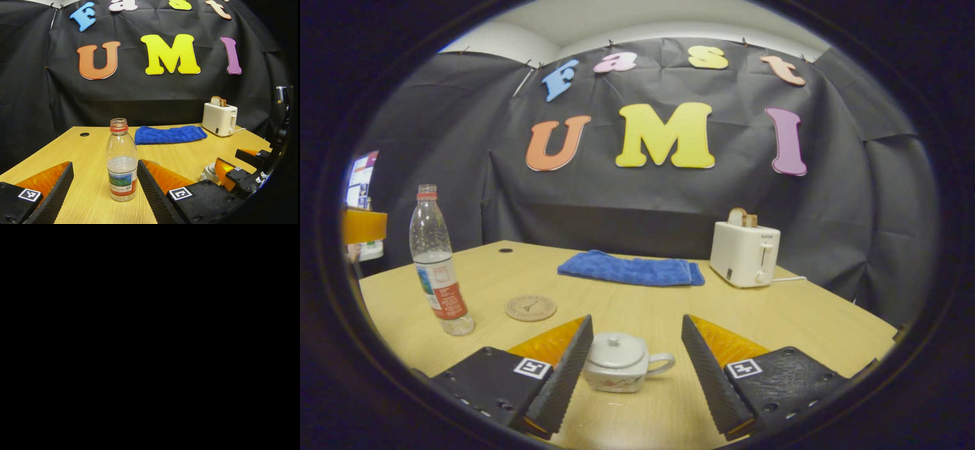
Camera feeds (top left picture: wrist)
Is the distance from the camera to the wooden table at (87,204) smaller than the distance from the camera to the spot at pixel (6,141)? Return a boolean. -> True
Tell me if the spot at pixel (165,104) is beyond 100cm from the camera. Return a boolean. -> False
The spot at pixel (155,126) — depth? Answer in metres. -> Roughly 0.683m.
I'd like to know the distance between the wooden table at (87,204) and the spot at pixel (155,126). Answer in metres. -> Roughly 0.547m.
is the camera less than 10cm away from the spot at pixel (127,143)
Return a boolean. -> False
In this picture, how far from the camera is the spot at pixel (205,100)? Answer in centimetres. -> Roughly 69.5cm.
